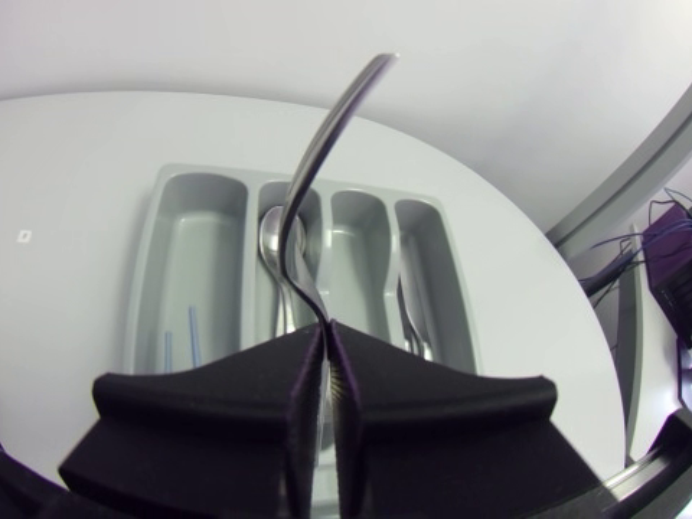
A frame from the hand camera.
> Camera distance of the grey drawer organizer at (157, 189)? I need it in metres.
It's 0.239 metres away.
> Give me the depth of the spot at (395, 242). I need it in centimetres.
Estimated at 30.2 centimetres.
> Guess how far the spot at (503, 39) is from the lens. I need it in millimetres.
I'd say 382 millimetres.
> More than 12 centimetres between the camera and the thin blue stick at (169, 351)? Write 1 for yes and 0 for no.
1
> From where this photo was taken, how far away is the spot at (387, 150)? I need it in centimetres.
It's about 45.5 centimetres away.
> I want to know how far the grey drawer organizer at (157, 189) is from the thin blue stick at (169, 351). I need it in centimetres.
About 13.6 centimetres.
